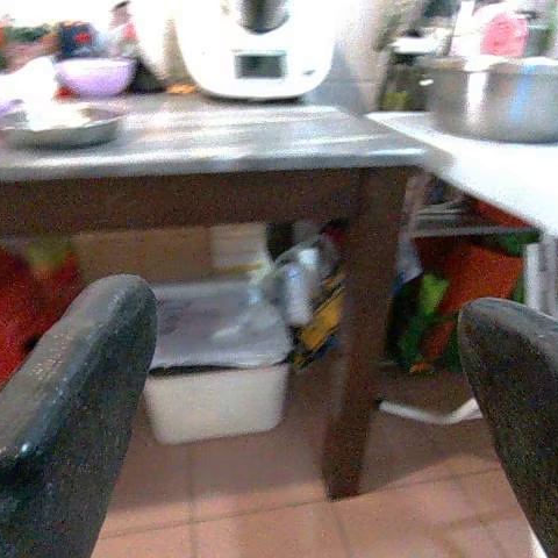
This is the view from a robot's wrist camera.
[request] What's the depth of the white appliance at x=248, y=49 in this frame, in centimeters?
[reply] about 88.7 centimeters
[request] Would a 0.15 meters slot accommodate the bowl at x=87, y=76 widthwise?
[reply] yep
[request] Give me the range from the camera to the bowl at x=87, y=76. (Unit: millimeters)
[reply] about 903 millimeters
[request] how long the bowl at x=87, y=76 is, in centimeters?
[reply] about 14.0 centimeters
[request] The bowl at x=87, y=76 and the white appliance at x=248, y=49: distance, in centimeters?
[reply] about 31.3 centimeters
